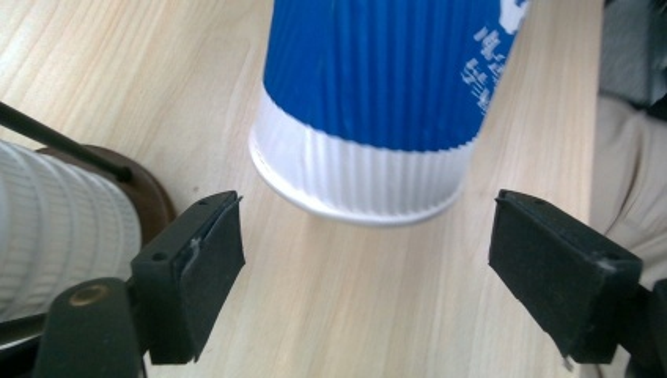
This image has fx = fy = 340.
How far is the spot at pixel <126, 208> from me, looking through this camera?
Somewhere near 16.9 cm.
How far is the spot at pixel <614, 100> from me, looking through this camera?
Somewhere near 31.4 cm.
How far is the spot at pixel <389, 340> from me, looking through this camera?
Somewhere near 18.3 cm.
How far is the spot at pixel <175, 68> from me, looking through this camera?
Somewhere near 20.8 cm.
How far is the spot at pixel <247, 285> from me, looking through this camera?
Somewhere near 18.4 cm.
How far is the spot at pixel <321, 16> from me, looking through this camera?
Somewhere near 7.6 cm.
